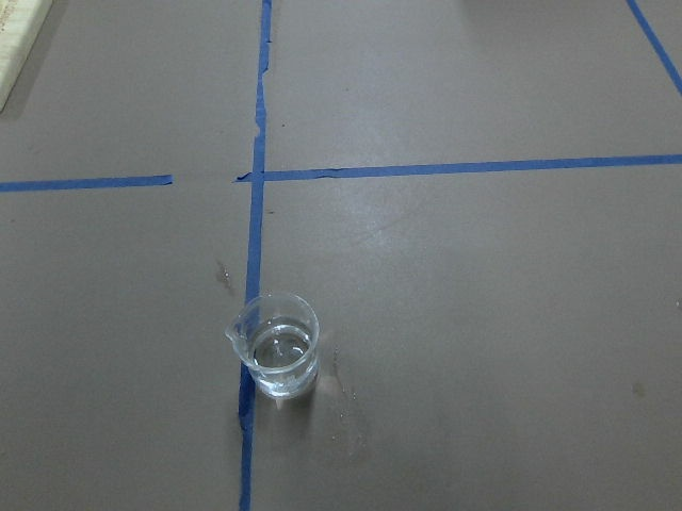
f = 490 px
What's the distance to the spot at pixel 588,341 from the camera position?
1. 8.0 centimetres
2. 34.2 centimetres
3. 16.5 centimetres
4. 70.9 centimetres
2
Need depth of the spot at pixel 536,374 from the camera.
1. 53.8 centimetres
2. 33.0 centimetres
2
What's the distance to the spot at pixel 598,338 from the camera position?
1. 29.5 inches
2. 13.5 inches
2
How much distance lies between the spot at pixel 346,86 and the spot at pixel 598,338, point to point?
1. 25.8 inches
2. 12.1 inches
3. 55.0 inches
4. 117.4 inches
2
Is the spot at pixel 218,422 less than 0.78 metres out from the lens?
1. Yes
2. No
1
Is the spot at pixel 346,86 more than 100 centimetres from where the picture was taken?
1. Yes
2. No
2
